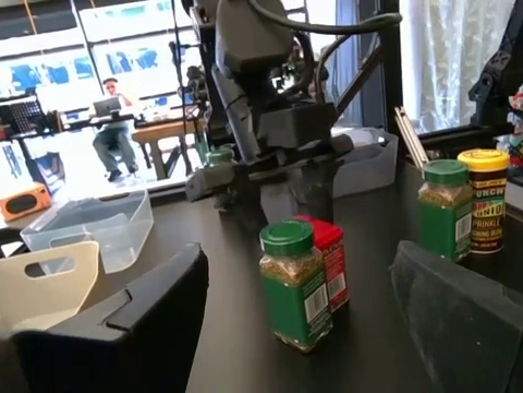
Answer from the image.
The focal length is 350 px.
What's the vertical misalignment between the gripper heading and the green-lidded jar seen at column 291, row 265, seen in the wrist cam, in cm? down 9.2 centimeters
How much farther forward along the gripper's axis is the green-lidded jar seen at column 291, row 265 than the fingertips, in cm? ~15.5 centimeters
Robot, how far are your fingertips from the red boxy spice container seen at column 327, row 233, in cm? ~21.2 centimeters
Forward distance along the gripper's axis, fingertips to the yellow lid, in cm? ~28.3 centimeters
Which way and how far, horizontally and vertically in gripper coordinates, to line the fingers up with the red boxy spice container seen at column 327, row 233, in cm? right 4.4 centimeters and down 8.0 centimeters
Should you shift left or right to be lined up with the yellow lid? right
